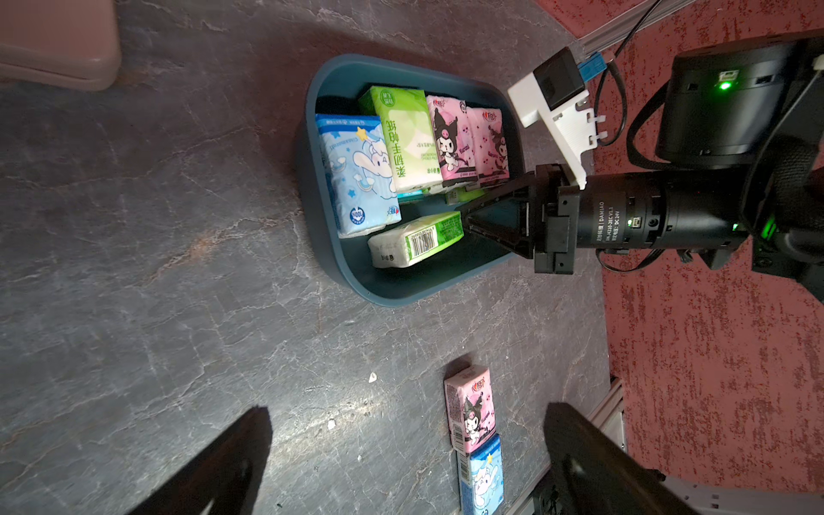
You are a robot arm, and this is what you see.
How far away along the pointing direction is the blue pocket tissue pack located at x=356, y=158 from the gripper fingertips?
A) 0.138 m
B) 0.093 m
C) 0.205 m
A) 0.138 m
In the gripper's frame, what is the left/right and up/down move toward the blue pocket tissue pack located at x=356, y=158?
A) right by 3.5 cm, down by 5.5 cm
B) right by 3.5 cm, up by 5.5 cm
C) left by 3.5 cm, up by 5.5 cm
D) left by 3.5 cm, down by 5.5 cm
C) left by 3.5 cm, up by 5.5 cm
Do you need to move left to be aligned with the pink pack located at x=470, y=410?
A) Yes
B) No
B) No
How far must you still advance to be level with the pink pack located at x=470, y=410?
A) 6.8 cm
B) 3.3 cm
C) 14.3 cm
C) 14.3 cm
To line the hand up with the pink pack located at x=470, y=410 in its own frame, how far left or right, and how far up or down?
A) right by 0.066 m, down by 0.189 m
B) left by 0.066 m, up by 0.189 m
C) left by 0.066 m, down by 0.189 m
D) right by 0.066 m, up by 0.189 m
A) right by 0.066 m, down by 0.189 m
